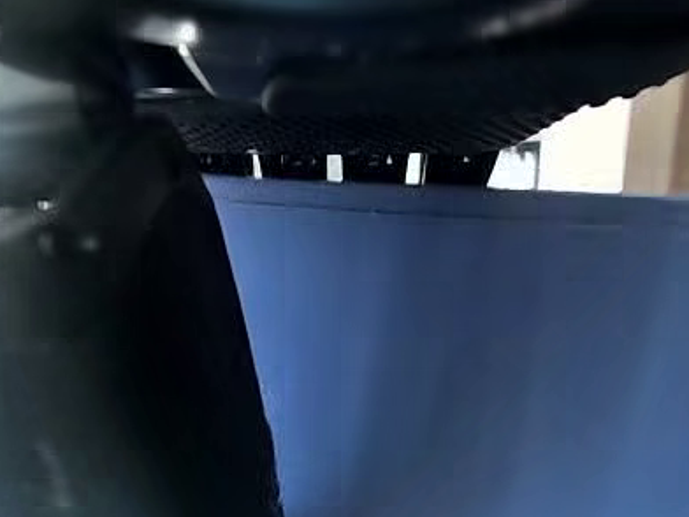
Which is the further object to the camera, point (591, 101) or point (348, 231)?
point (348, 231)

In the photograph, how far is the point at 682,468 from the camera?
87mm

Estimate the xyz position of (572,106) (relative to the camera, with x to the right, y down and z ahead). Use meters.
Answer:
(0.028, -0.018, 0.067)

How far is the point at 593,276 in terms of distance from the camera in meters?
0.089

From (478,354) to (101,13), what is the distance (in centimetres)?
7.0

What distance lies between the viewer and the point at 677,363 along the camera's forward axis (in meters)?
0.088

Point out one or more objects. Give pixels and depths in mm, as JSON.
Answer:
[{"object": "blue cover", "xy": [551, 466], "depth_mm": 87}]

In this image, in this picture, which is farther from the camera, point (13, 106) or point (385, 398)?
point (385, 398)

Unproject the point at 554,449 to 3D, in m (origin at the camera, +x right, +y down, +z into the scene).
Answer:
(0.036, 0.032, 0.088)

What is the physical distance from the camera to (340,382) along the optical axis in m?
0.091

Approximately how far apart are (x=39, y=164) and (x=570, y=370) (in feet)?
0.265

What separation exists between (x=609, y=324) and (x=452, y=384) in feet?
0.092

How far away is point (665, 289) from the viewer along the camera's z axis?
0.289ft

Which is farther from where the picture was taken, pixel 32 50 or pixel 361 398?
pixel 361 398

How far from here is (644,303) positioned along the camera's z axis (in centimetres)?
8.8

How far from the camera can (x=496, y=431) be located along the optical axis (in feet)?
0.289

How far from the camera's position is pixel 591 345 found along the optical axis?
8.8 centimetres

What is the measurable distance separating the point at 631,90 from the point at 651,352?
0.045 m
